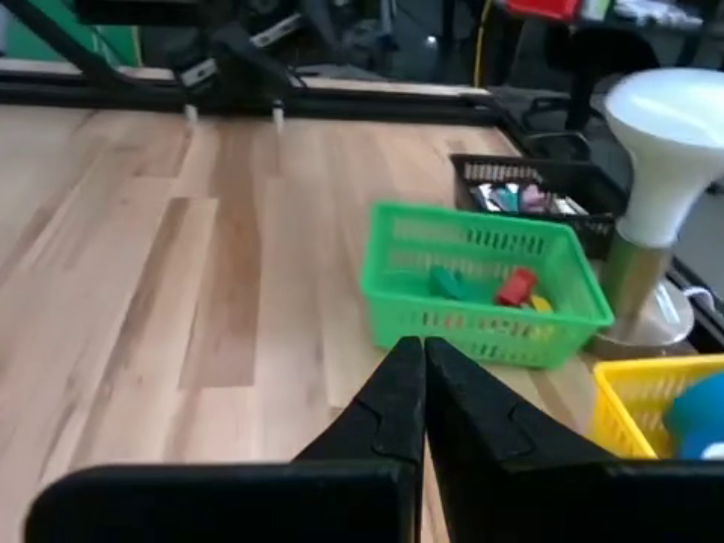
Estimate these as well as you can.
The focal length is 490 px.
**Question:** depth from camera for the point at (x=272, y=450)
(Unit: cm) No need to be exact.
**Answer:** about 26cm

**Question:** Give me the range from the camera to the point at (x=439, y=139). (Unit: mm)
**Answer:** about 645mm

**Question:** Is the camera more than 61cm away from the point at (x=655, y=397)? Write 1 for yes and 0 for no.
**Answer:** 0

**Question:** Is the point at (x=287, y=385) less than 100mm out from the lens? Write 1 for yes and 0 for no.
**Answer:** 0

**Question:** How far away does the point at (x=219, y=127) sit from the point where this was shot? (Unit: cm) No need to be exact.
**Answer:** about 61cm

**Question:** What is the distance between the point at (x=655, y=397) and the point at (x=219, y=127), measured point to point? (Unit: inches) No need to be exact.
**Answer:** about 21in

